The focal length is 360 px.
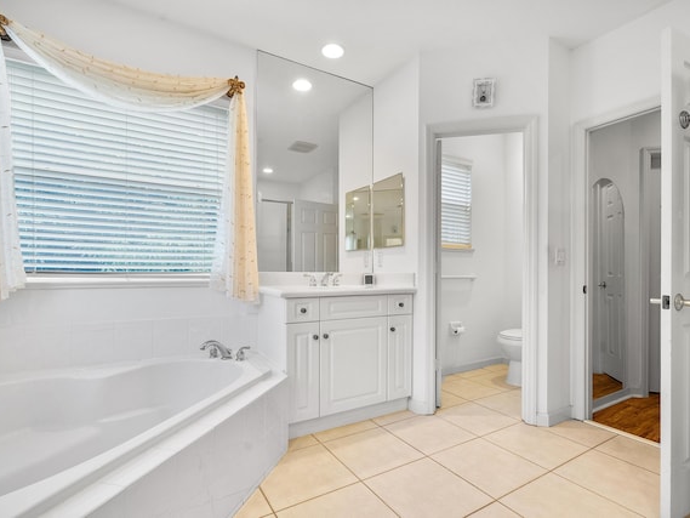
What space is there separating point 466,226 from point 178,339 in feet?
8.78

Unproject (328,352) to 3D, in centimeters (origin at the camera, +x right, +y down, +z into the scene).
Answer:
(-10, 57, 222)

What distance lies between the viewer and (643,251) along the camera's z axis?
2.83 metres

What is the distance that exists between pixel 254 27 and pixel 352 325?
6.59 feet

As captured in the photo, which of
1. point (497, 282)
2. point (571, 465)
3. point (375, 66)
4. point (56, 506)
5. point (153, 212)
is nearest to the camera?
point (56, 506)

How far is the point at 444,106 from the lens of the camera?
2541mm

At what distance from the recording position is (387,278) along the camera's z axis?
276cm

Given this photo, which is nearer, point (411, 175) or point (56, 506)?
point (56, 506)

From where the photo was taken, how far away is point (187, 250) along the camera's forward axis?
2406 mm

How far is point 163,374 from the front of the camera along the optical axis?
209cm

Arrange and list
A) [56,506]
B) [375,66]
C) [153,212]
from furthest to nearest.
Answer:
[375,66] → [153,212] → [56,506]

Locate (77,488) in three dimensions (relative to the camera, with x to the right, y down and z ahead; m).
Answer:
(-0.69, 0.59, 0.96)

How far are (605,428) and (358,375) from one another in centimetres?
161

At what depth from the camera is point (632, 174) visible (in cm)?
288

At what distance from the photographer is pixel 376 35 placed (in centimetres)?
240

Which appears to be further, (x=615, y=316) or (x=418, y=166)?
(x=615, y=316)

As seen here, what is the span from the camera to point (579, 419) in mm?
2392

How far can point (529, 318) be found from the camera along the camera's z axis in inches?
92.7

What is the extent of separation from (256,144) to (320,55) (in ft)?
2.64

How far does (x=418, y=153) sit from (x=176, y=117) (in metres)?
1.64

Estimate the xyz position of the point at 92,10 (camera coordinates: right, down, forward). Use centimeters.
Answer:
(-145, -143, 212)

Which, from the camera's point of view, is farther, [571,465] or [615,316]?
[615,316]

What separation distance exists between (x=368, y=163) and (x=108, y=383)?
2.34 m
